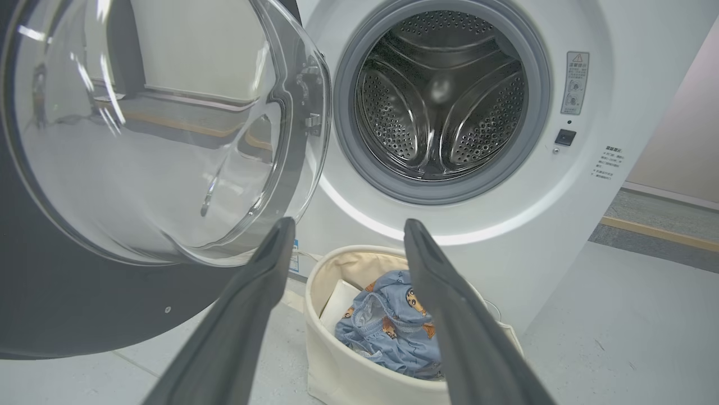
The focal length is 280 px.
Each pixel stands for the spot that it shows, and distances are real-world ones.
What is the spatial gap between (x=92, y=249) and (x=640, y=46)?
0.593 m

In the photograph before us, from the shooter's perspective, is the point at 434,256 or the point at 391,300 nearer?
the point at 434,256

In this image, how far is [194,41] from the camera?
22.1 cm

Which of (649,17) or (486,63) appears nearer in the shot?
(649,17)

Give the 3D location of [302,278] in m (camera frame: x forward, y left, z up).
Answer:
(0.723, 0.151, -0.207)

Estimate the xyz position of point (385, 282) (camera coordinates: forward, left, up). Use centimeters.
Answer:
(47.8, -4.4, -14.3)

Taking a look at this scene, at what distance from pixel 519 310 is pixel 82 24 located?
0.703 m

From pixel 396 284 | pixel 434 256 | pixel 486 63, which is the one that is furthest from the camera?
pixel 486 63

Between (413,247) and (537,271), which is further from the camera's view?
(537,271)

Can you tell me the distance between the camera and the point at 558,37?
1.123 feet

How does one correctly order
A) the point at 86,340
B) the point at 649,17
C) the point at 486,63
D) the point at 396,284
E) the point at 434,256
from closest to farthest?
the point at 434,256 < the point at 86,340 < the point at 649,17 < the point at 396,284 < the point at 486,63

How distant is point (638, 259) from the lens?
95.4cm

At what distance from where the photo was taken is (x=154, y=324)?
282mm

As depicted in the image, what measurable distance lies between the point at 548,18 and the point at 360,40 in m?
0.252

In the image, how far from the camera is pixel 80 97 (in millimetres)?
160

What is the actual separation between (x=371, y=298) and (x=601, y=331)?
2.140 ft

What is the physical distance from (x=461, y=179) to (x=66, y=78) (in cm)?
48.8

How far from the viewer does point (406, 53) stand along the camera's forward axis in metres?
0.682

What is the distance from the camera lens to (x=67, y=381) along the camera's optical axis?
0.472 m

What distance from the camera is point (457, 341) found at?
0.210 ft

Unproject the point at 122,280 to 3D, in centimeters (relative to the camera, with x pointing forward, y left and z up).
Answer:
(23.5, 20.9, -7.1)

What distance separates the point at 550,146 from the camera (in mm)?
406

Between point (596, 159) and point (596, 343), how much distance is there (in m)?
0.546
